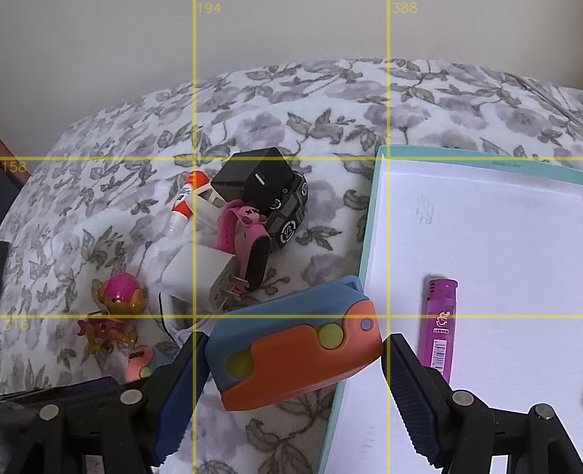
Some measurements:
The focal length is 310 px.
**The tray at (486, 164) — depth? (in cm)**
roughly 21.3cm

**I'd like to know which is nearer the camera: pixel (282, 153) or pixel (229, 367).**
pixel (229, 367)

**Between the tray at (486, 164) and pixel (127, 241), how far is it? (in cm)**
roughly 35.9cm

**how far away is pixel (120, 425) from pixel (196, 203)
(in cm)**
roughly 22.0cm

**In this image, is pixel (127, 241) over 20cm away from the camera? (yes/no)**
yes

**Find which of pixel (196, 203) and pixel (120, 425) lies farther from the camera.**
pixel (196, 203)

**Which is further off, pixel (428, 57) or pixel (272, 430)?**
pixel (428, 57)

